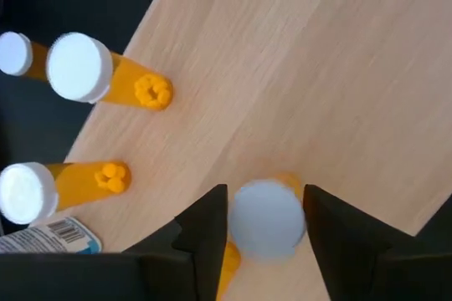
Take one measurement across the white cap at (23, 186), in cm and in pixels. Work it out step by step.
True size ~ 2.5 cm
Edges: (18, 164), (32, 220)
Size in the image = sqrt((32 - 18)**2 + (220 - 164)**2) = 58 px
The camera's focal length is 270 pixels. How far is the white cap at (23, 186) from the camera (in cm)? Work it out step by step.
Depth = focal length * true size / size in the image = 270 * 2.5 / 58 = 11.6 cm
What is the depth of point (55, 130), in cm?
36.5
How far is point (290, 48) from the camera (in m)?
0.14
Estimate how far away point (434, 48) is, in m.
0.13
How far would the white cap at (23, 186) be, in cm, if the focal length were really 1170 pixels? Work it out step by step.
Depth = focal length * true size / size in the image = 1170 * 2.5 / 58 = 50.4 cm
